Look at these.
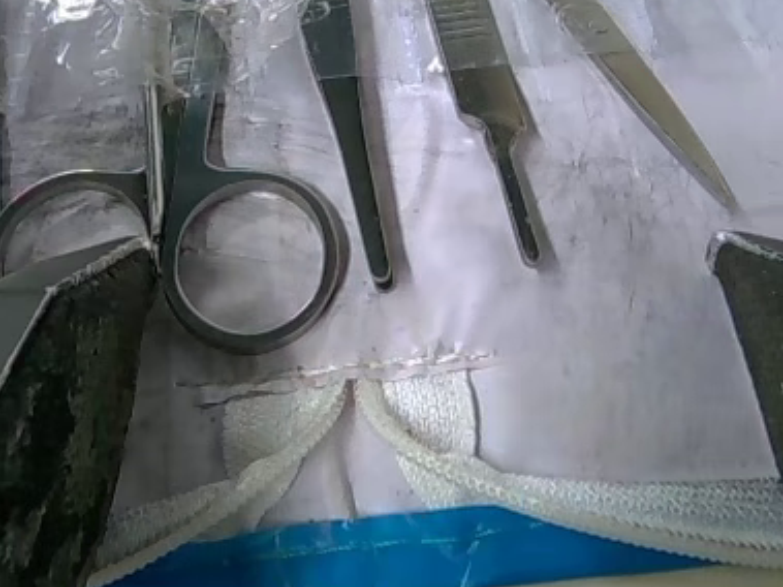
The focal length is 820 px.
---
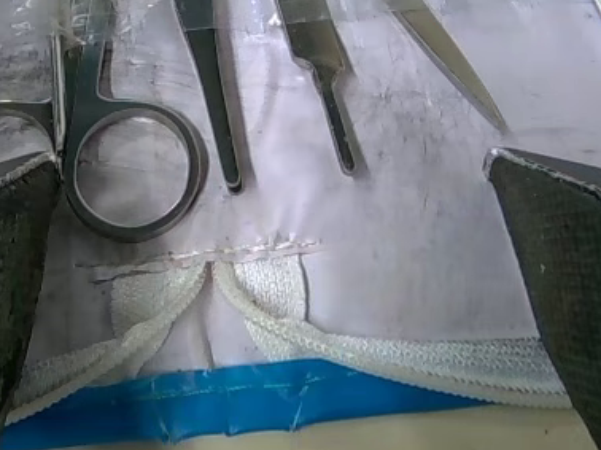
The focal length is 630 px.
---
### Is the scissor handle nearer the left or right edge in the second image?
left

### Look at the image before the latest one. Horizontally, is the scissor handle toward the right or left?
left

